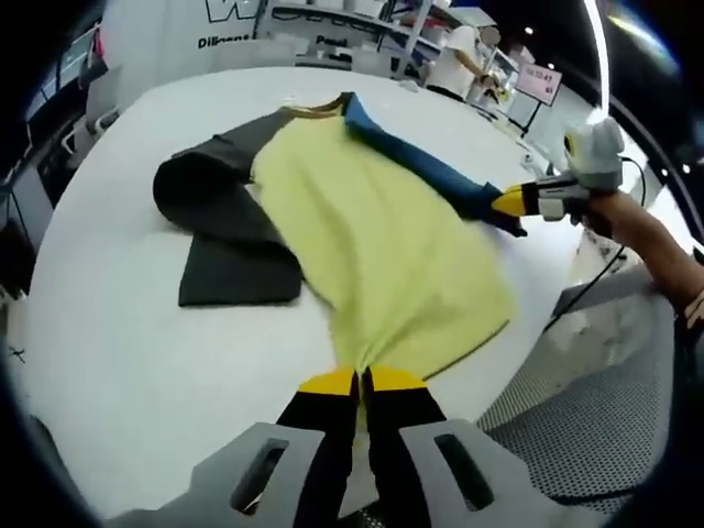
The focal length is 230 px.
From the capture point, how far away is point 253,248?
0.452 ft

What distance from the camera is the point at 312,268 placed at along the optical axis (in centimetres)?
14.1

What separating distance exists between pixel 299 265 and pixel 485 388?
0.16 meters

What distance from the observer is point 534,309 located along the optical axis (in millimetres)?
168

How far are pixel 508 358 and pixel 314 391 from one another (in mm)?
150

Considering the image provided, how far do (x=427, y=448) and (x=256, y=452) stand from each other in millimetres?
46

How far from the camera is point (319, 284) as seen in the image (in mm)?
137

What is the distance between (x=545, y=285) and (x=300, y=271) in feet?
0.77

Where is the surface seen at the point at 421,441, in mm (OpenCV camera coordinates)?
(18, 49, 49)

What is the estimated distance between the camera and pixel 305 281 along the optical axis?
14.1 cm

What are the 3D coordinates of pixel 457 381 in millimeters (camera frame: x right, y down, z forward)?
(71, 84, 141)

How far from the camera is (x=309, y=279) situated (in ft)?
0.45

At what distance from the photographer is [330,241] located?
0.15 m

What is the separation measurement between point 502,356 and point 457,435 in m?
0.13

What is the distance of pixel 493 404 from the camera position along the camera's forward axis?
121mm

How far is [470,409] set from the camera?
4.86 inches

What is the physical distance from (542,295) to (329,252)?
208 mm

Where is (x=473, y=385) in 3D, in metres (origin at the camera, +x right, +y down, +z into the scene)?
(0.083, 0.087, 0.136)
